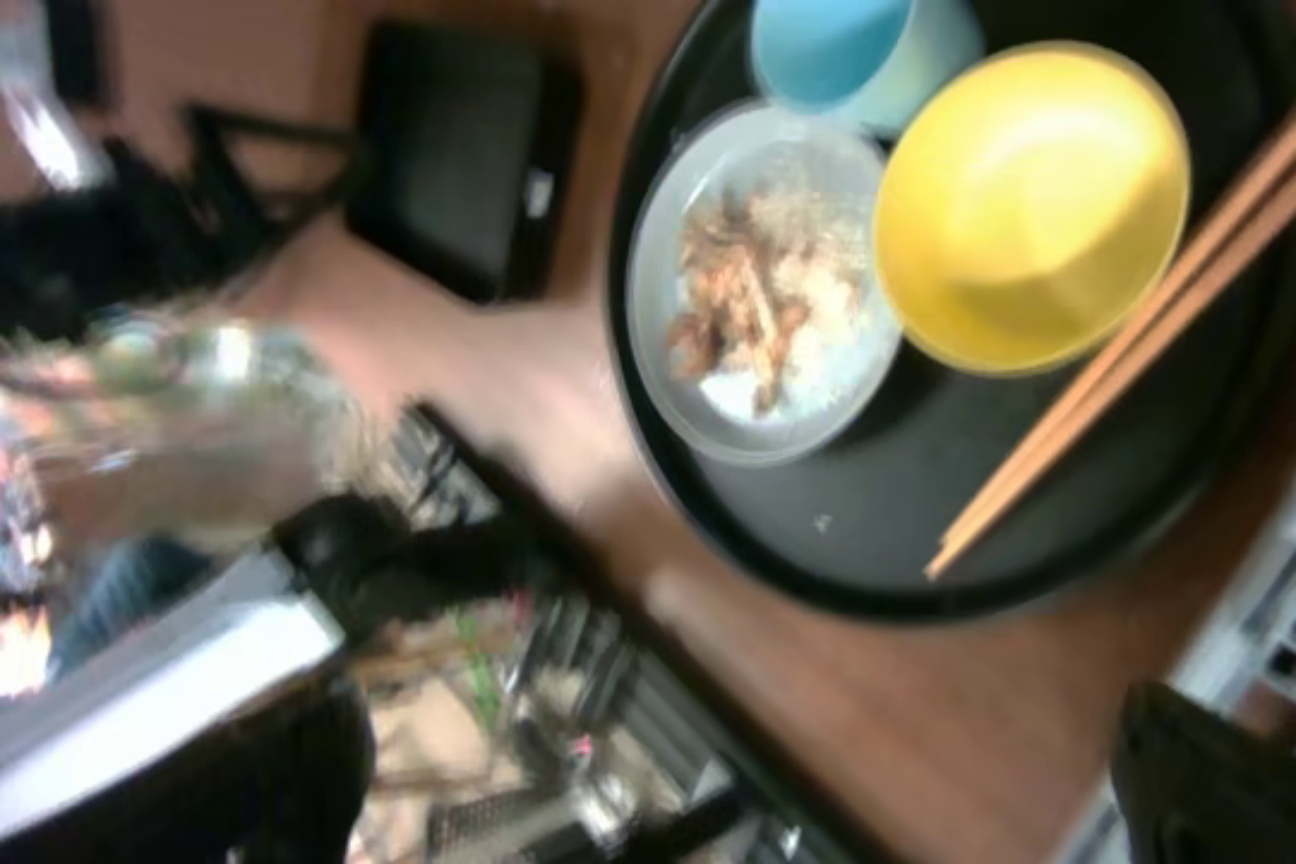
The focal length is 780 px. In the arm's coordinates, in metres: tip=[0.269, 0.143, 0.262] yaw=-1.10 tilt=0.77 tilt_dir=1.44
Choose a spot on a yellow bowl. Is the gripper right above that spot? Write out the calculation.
Yellow bowl: pixel (1035, 193)
Going straight down, the gripper lands at: (1162, 510)
Error right in the image ≈ -0.051 m
Error up in the image ≈ 0.131 m
Image right, in the arm's axes = (cos(yaw), sin(yaw)) = (cos(-1.10), sin(-1.10)) = (0.454, -0.891)
Image up, in the arm's axes = (-sin(yaw), cos(yaw)) = (0.891, 0.454)
Move = error right × image right + error up × image up = -0.051 × (0.454, -0.891) + 0.131 × (0.891, 0.454) = (0.094, 0.105) m
Target = tip + move = (0.269, 0.143) + (0.094, 0.105) = (0.363, 0.248) m
Distance to move = √(0.094² + 0.105²) = 0.141 m
Lined up (within 0.02 m)? 0.141 ≥ 0.02, so no
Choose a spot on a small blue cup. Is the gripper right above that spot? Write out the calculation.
Small blue cup: pixel (853, 58)
Going straight down, the gripper lands at: (1162, 510)
Error right in the image ≈ -0.112 m
Error up in the image ≈ 0.186 m
Image right, in the arm's axes = (cos(yaw), sin(yaw)) = (cos(-1.10), sin(-1.10)) = (0.454, -0.891)
Image up, in the arm's axes = (-sin(yaw), cos(yaw)) = (0.891, 0.454)
Move = error right × image right + error up × image up = -0.112 × (0.454, -0.891) + 0.186 × (0.891, 0.454) = (0.115, 0.184) m
Target = tip + move = (0.269, 0.143) + (0.115, 0.184) = (0.384, 0.327) m
Distance to move = √(0.115² + 0.184²) = 0.217 m
Lined up (within 0.02 m)? 0.217 ≥ 0.02, so no
